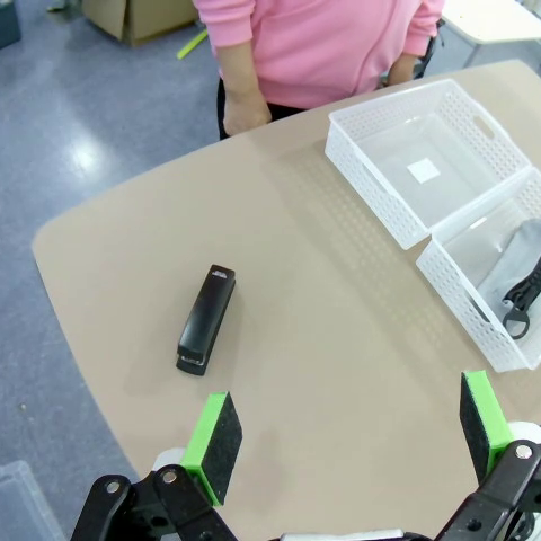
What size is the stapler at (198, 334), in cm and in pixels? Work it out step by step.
Real span: about 12.2 cm
Opposite edges: (186, 372), (222, 267)
Apparent span = sqrt((222 - 186)^2 + (372 - 267)^2) = 111 px
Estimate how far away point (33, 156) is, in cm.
145.2
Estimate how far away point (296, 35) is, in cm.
59.2
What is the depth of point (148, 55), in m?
1.842
